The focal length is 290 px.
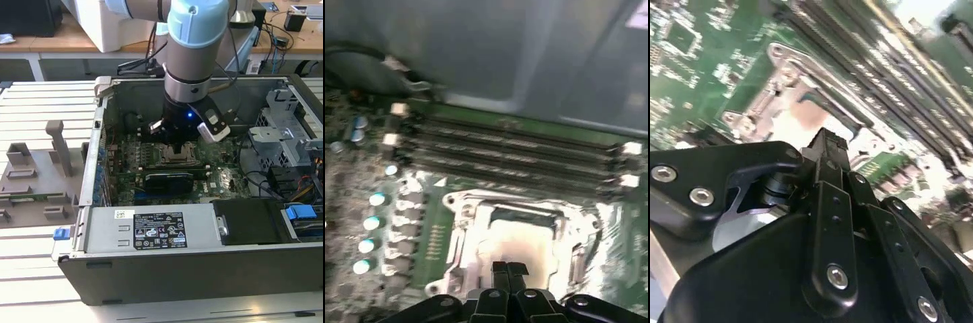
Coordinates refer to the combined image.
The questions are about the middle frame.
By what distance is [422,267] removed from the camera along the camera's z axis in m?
0.183

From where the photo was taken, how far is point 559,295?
17.4 cm

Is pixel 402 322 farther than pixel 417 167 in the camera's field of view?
No

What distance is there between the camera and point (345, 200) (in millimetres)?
190

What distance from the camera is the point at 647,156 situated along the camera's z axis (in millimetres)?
197

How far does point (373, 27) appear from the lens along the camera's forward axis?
5.17 inches

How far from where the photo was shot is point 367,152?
196 mm

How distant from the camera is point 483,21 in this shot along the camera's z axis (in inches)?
4.46

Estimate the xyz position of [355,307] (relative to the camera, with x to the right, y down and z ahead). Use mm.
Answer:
(-81, 91, 178)

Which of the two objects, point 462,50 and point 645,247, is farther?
point 645,247

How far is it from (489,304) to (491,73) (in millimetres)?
112

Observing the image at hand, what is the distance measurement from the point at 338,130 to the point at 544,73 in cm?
14.3

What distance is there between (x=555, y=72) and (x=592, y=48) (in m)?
0.025

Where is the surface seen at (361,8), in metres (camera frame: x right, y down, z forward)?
(-0.051, -0.063, 0.118)

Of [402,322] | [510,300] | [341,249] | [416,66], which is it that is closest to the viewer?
[402,322]

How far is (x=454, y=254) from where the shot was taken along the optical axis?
0.181 m

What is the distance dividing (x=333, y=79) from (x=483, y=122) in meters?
0.095

